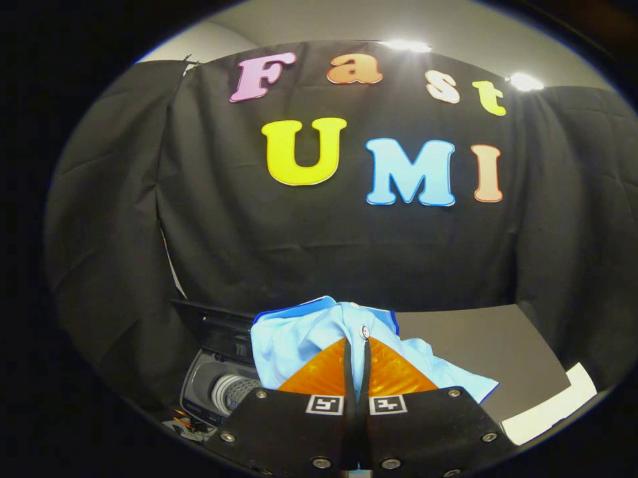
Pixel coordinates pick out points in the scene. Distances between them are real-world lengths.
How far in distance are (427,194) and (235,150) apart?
0.788m

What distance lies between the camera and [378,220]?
818 mm

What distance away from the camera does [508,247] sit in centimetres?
76.6

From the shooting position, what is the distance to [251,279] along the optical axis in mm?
885

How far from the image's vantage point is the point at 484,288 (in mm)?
845

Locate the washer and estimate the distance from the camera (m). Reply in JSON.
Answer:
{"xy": [218, 385], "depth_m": 0.438}

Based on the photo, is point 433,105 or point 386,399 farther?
point 433,105

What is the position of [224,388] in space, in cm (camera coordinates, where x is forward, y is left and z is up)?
(43.4, 31.0, -47.8)

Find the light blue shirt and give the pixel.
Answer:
(304,338)

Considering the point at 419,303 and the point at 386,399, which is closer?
the point at 386,399

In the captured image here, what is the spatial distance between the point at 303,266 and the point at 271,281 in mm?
159

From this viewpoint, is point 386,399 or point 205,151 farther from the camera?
point 205,151

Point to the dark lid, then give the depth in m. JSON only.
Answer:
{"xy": [214, 325], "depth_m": 0.425}

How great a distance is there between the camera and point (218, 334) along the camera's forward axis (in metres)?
0.456

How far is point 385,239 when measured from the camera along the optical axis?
832mm

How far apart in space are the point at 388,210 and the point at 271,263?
528mm

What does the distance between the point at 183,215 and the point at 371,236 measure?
2.536ft

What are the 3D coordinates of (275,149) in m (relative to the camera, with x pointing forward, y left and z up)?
(0.774, 0.184, 0.399)

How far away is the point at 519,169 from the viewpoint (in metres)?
0.666

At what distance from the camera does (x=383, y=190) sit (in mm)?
787

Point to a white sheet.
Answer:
(550,405)
